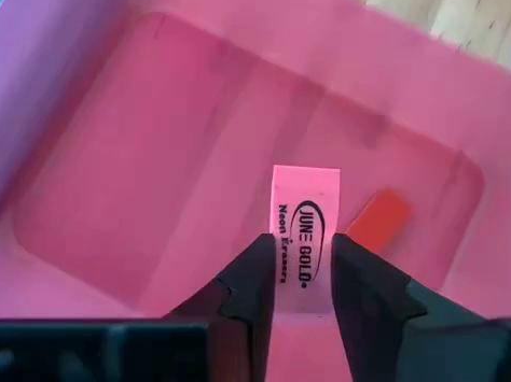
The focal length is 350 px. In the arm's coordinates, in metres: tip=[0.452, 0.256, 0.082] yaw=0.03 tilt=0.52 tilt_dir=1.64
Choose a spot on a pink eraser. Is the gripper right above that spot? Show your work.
Pink eraser: pixel (306, 227)
Where the gripper would land: (307, 252)
Gap right in the picture ≈ -0.001 m
Gap up in the picture ≈ 0.007 m
Picture right, in the arm's axes = (cos(yaw), sin(yaw)) = (cos(0.03), sin(0.03)) = (1.000, 0.030)
Picture up, in the arm's axes = (-sin(yaw), cos(yaw)) = (-0.030, 1.000)
Move = gap right × picture right + gap up × picture up = -0.001 × (1.000, 0.030) + 0.007 × (-0.030, 1.000) = (-0.001, 0.007) m
New position = tip + move = (0.452, 0.256) + (-0.001, 0.007) = (0.451, 0.263) m
Length of the move = √((-0.001)² + 0.007²) = 0.007 m
Lined up (within 0.02 m)? 0.007 < 0.02, so yes
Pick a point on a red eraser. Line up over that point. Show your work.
Red eraser: pixel (381, 218)
Where the gripper would land: (307, 252)
Gap right in the picture ≈ 0.045 m
Gap up in the picture ≈ 0.018 m
Picture right, in the arm's axes = (cos(yaw), sin(yaw)) = (cos(0.03), sin(0.03)) = (1.000, 0.030)
Picture up, in the arm's axes = (-sin(yaw), cos(yaw)) = (-0.030, 1.000)
Move = gap right × picture right + gap up × picture up = 0.045 × (1.000, 0.030) + 0.018 × (-0.030, 1.000) = (0.044, 0.019) m
New position = tip + move = (0.452, 0.256) + (0.044, 0.019) = (0.496, 0.275) m
Length of the move = √(0.044² + 0.019²) = 0.048 m
Lined up already (within 0.02 m)? 0.048 ≥ 0.02, so no
